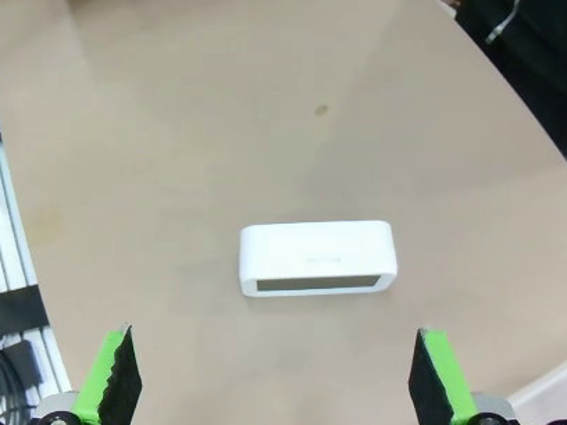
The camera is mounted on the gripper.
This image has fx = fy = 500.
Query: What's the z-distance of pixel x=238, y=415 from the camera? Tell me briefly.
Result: Approximately 432 millimeters.
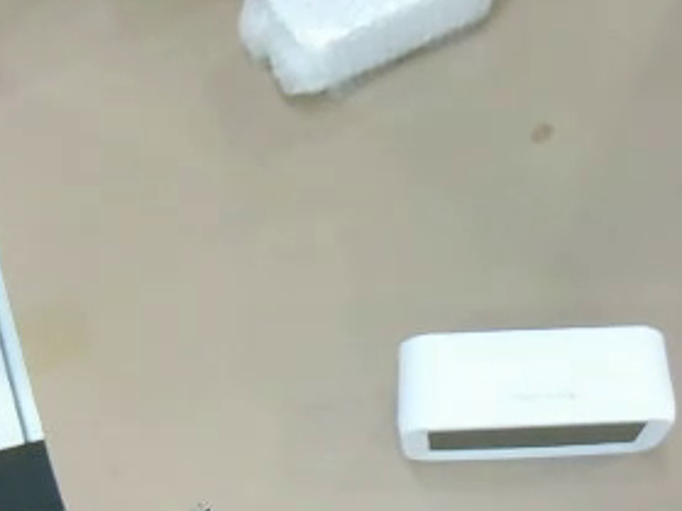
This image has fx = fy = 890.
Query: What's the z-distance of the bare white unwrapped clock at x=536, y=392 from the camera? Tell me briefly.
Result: Approximately 406 millimeters.
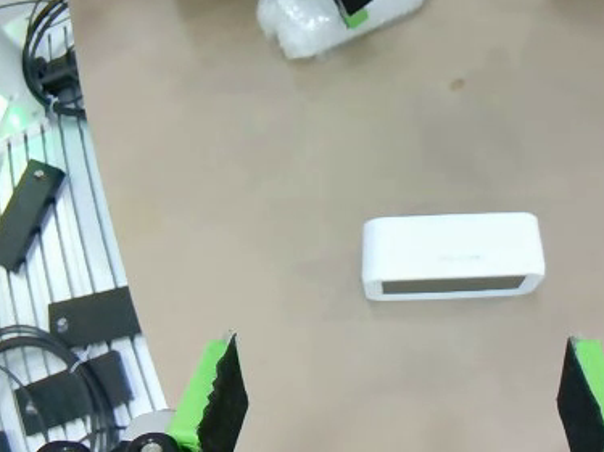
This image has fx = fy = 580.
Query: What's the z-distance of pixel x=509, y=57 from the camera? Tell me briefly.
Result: Approximately 544 millimeters.
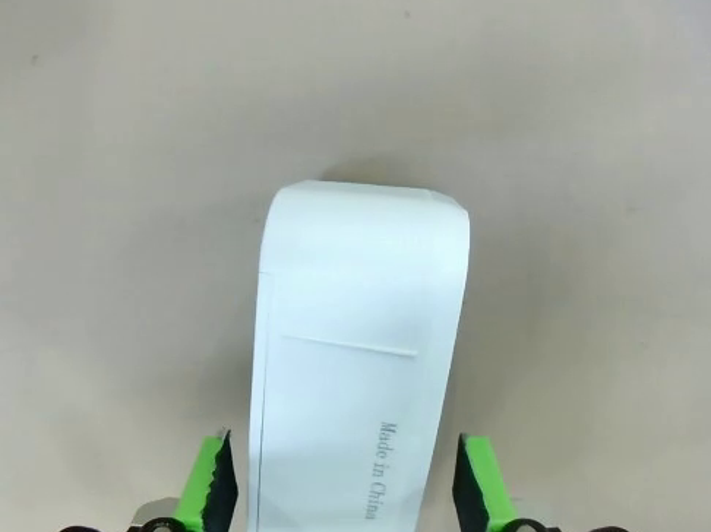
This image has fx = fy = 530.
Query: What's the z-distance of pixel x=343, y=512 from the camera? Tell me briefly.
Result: Approximately 127 millimeters.
